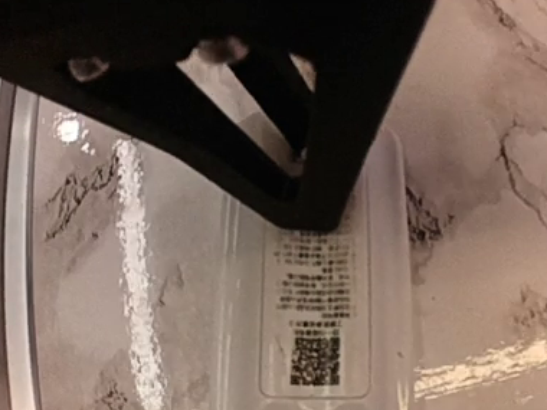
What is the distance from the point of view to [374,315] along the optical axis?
0.356 ft

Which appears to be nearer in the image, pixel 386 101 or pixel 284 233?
pixel 386 101

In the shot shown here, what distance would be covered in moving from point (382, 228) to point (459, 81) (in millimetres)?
72

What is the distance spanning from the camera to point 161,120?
8.1cm

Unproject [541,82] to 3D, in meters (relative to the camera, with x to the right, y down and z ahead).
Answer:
(0.095, -0.045, 0.156)

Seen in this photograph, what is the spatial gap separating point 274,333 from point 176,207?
0.182 feet

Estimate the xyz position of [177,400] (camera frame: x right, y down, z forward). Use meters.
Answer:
(-0.026, 0.052, 0.124)

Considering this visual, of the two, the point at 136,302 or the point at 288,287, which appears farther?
the point at 136,302

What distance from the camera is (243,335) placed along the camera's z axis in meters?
0.109

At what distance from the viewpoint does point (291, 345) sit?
10.5cm

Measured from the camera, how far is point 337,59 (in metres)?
0.053

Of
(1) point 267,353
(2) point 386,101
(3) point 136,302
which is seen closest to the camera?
(2) point 386,101

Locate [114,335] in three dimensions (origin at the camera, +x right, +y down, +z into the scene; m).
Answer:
(-0.045, 0.036, 0.132)

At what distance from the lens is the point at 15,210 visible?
0.488 ft

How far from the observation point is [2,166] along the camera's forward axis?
0.155m

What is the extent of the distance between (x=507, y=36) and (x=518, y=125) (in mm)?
40

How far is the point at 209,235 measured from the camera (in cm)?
14.1

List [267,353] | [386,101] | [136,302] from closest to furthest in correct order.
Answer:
[386,101] → [267,353] → [136,302]

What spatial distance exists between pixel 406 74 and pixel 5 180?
0.141 m

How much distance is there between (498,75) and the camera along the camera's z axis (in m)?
0.158

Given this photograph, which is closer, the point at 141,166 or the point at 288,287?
the point at 288,287

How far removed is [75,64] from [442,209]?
0.362ft

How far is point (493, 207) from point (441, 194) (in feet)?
0.055
